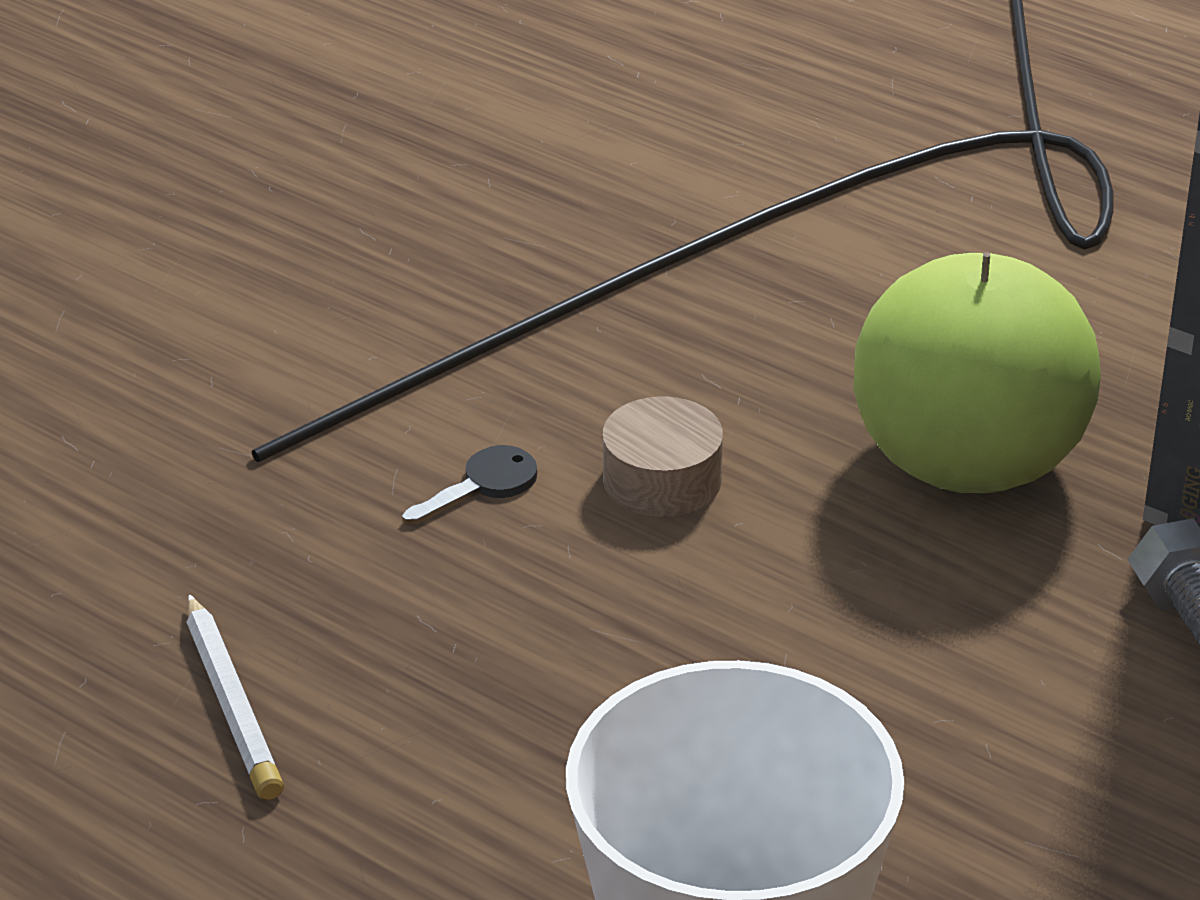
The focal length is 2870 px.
The key located at [482, 478] lies at roughly 97.9 centimeters from the camera.
The cylinder located at [662, 456] appears at a camera distance of 96.1 centimeters.
The extra depth of pixel [427, 381] over the pencil located at [234, 702] is 14.2 centimeters.
In the comparison between pixel [832, 883] and pixel [1014, 659], the closer to the camera is pixel [832, 883].
